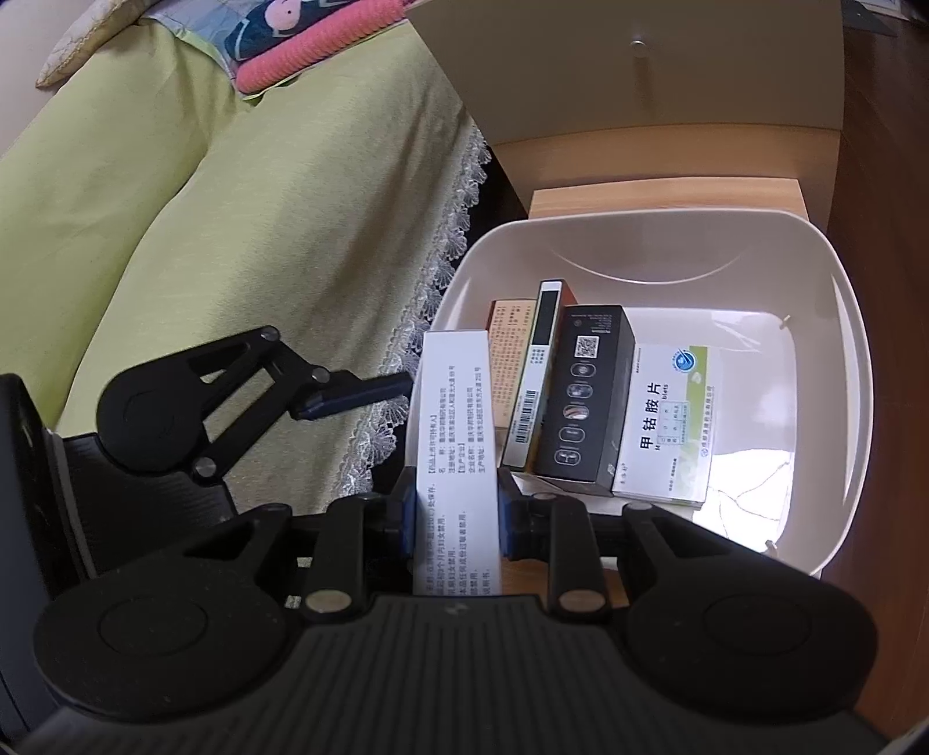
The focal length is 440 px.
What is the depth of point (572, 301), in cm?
31.7
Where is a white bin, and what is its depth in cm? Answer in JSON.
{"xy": [753, 284], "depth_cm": 27.2}
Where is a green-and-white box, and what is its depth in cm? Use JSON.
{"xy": [666, 449], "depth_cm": 27.8}
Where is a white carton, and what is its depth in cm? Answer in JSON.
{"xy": [456, 559], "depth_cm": 11.0}
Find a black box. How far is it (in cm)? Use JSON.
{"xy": [591, 370], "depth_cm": 27.6}
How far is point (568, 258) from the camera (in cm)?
33.3
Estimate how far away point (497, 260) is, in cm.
33.6
